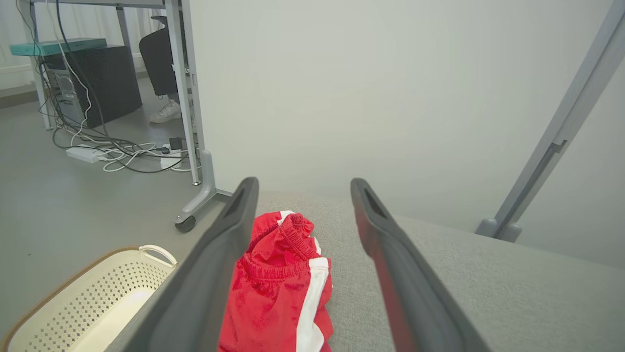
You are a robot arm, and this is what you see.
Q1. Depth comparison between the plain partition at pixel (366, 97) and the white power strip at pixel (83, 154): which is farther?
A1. white power strip

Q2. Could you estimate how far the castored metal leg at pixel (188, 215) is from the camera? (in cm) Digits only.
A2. 85.9

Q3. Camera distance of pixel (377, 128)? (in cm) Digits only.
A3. 67.3

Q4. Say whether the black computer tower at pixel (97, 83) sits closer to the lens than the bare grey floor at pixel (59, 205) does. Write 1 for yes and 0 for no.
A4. 0

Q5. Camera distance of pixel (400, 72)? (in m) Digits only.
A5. 0.593

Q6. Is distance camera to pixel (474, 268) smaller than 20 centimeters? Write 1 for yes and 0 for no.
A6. 0

